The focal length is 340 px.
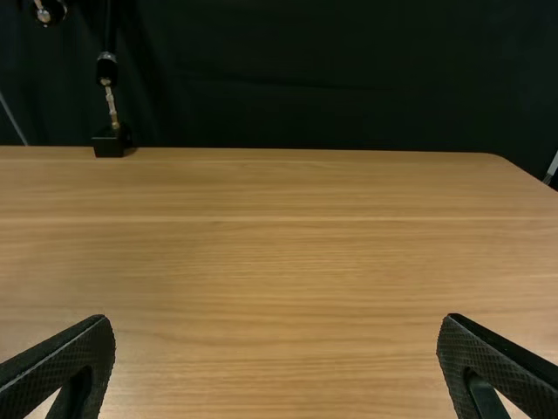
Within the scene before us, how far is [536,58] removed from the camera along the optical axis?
0.65 m

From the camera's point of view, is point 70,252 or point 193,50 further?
point 193,50

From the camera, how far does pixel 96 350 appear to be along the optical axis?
0.09 metres

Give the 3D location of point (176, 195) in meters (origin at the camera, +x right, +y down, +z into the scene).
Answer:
(-0.132, -0.021, 0.461)

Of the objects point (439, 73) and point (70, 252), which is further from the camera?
point (439, 73)

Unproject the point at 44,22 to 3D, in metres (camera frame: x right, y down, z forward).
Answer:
(-0.310, -0.256, 0.454)

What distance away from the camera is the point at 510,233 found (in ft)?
1.35

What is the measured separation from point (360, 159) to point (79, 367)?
22.19 inches

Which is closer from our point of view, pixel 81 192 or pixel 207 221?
pixel 207 221

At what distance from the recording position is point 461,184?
52.3 centimetres

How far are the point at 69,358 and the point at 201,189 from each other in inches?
16.18

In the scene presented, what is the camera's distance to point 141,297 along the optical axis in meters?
0.30

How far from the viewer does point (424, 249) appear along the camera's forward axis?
1.241 ft

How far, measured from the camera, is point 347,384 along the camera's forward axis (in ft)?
0.79

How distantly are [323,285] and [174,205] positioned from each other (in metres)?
0.23

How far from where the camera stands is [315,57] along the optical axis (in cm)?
64.3

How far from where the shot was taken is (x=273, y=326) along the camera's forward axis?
28.2cm

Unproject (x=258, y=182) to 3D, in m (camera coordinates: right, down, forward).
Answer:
(-0.022, -0.043, 0.506)

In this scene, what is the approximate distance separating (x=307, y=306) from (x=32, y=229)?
32.6 centimetres

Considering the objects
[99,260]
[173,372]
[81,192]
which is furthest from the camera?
[81,192]

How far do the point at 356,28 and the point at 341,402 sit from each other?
2.024 feet

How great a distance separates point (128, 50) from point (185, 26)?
0.389 feet

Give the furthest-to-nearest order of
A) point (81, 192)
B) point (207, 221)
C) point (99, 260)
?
point (81, 192), point (207, 221), point (99, 260)
